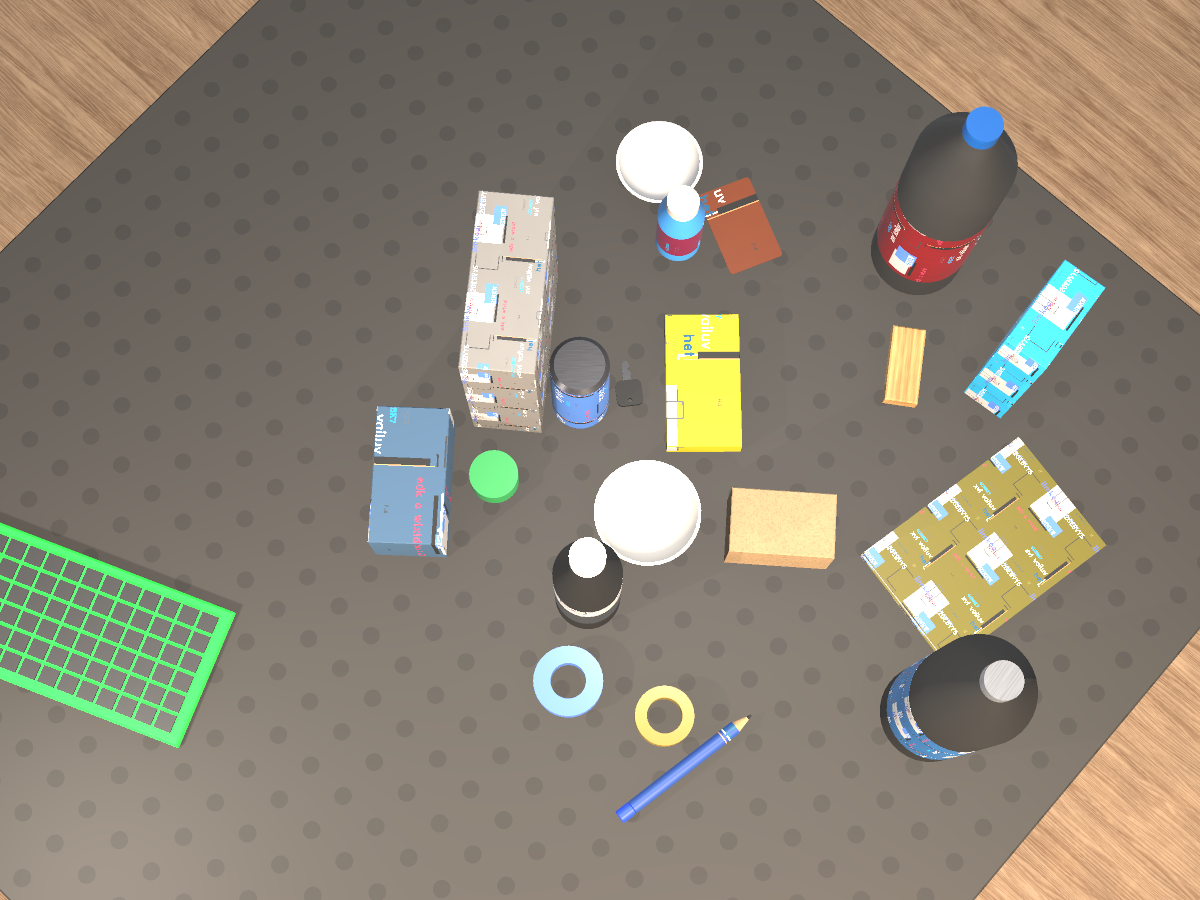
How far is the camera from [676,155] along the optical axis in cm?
176.6

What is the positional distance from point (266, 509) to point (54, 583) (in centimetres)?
20.1

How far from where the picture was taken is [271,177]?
5.784ft

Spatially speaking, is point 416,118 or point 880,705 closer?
point 880,705

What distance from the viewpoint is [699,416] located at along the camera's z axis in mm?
1689

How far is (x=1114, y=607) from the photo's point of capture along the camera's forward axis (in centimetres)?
167.6

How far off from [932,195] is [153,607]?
0.780m

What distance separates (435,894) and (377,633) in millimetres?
239

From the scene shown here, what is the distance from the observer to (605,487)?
5.493 feet

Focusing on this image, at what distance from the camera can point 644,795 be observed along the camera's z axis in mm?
1624

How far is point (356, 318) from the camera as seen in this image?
1732 millimetres

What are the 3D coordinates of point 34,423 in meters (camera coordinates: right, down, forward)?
(-0.530, -0.025, 1.708)

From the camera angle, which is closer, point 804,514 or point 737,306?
point 804,514

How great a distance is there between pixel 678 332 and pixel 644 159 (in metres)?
0.183

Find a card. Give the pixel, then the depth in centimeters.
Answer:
(740, 225), 175.4 centimeters

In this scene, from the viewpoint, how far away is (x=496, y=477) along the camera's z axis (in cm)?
167.5

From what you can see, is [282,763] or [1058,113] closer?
[282,763]

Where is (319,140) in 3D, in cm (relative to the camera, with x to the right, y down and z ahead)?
(-27.3, -30.1, 177.1)
